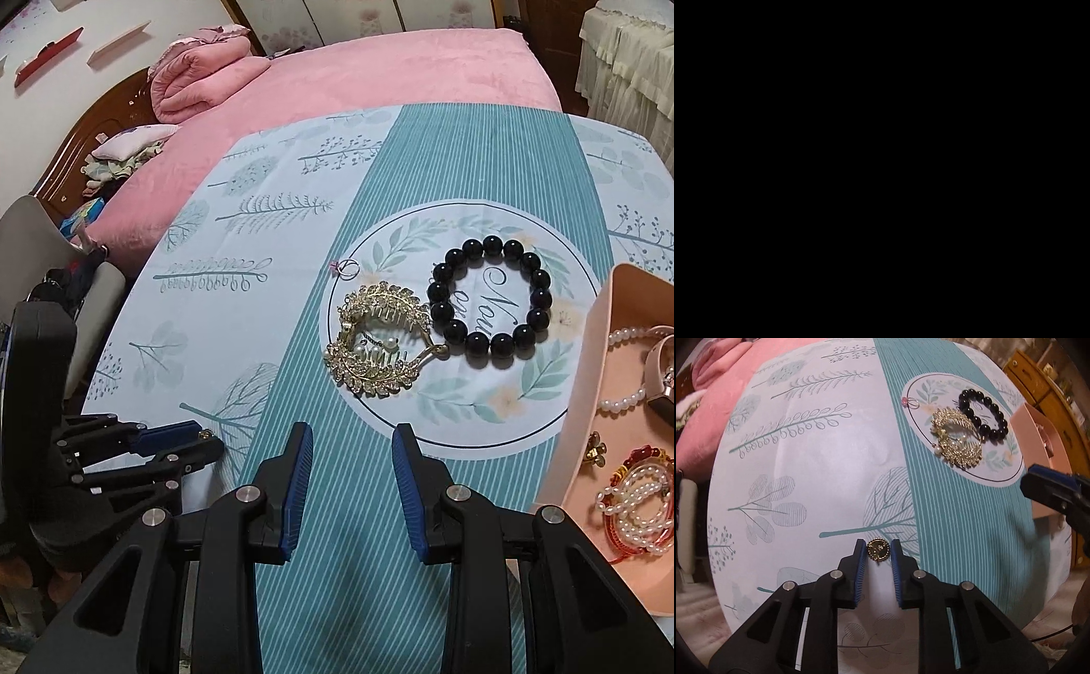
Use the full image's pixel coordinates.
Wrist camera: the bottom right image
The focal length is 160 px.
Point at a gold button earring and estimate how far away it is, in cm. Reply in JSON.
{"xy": [877, 549], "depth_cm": 13.1}
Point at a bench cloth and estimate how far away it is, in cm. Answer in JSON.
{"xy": [821, 462], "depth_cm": 14.8}
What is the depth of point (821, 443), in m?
0.153
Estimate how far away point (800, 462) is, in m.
0.148
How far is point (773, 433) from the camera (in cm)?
15.7
